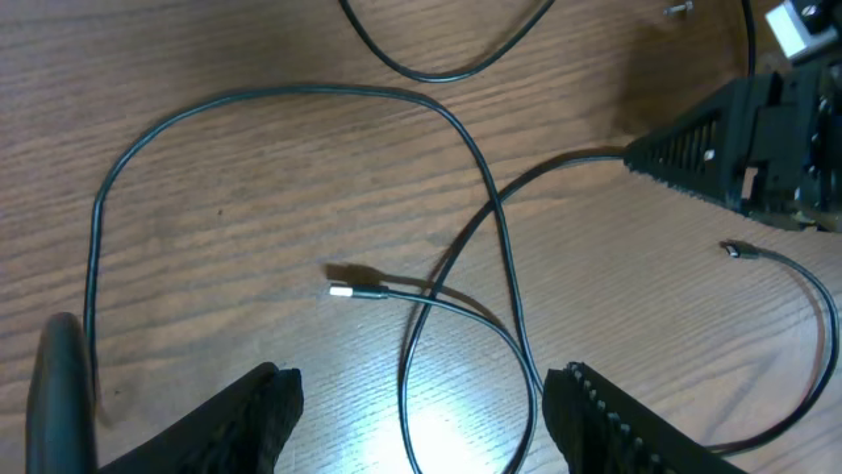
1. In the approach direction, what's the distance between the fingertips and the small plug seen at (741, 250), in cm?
around 22.5cm
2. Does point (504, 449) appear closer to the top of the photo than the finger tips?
no
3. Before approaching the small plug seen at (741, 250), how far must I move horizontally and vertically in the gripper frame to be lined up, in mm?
250mm right and 84mm down
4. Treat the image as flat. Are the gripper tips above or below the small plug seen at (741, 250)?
below
